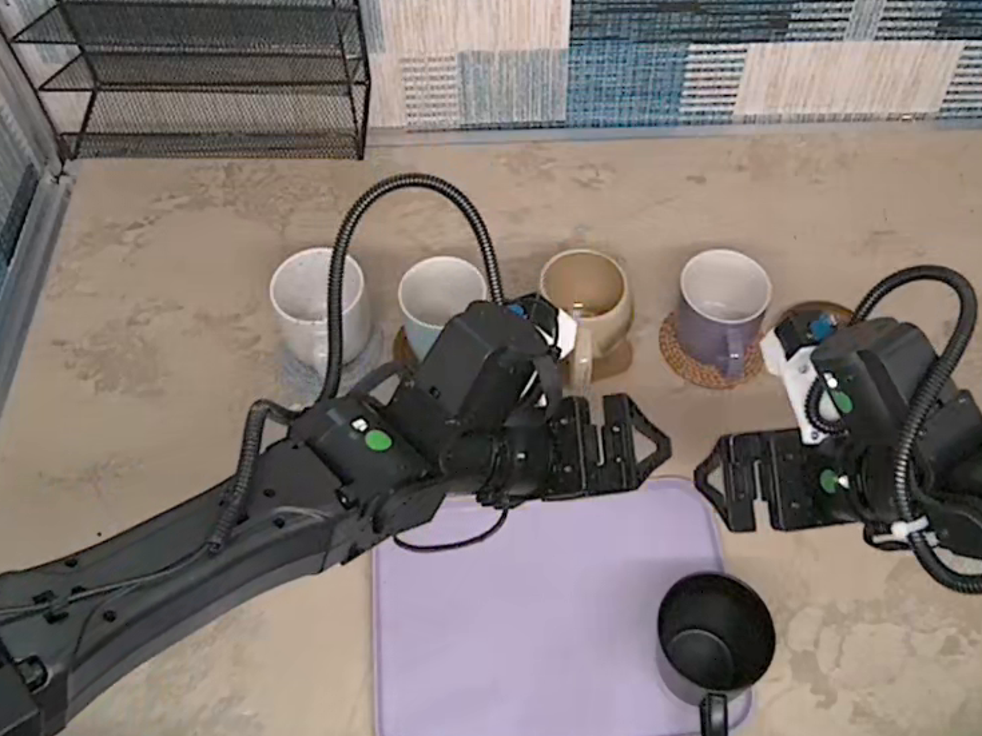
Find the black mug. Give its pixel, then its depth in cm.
(716, 633), 83.8 cm
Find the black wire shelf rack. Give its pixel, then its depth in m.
(151, 7), 1.115 m
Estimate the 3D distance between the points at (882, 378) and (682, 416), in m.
0.433
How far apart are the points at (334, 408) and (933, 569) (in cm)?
34.3
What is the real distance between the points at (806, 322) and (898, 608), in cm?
32.7
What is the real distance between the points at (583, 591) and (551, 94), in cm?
58.9
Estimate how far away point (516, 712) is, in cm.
80.5
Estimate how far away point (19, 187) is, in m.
1.208
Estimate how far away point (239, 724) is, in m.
0.819
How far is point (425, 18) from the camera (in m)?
1.144
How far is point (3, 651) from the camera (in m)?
0.430
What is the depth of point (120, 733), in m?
0.829
